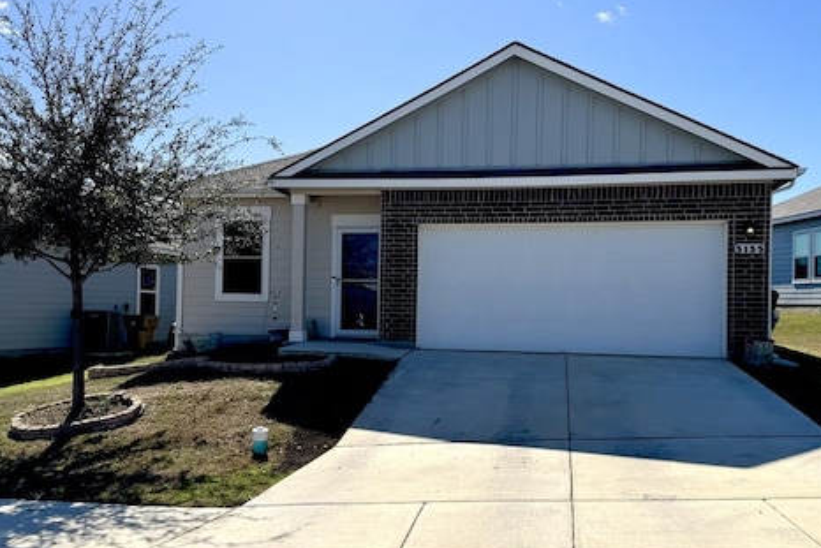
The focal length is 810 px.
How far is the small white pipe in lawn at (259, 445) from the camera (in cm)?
882.0
